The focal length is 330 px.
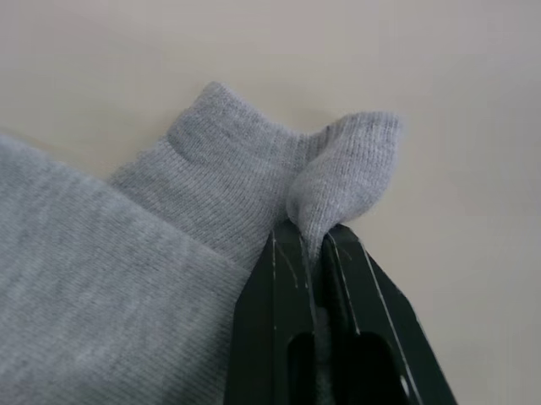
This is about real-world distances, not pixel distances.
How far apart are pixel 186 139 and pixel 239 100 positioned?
0.02 metres

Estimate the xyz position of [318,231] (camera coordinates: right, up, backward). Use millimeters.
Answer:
(11, -7, -77)

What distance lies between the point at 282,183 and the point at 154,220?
0.127 ft

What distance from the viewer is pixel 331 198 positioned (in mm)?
82

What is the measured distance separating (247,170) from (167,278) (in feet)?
0.14

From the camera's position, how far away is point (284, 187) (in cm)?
10.1

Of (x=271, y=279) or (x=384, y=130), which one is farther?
(x=384, y=130)

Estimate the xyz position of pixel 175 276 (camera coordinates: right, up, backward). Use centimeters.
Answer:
(-2.3, -1.8, -7.8)

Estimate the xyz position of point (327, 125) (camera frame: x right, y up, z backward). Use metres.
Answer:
(0.018, 0.025, -0.108)

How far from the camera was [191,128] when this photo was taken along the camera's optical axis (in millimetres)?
100

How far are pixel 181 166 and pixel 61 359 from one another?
0.183 feet

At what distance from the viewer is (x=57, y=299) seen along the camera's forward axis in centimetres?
7.1

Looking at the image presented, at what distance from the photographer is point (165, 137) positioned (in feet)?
0.31

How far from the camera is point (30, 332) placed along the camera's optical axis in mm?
67

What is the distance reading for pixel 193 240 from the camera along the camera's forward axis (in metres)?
0.09

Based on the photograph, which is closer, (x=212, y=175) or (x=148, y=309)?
(x=148, y=309)

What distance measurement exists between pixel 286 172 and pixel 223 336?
5.4 centimetres

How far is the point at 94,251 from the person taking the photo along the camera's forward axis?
78 mm

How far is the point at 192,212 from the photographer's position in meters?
0.09

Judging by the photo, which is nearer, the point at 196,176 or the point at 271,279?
the point at 271,279

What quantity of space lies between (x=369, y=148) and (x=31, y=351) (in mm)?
90
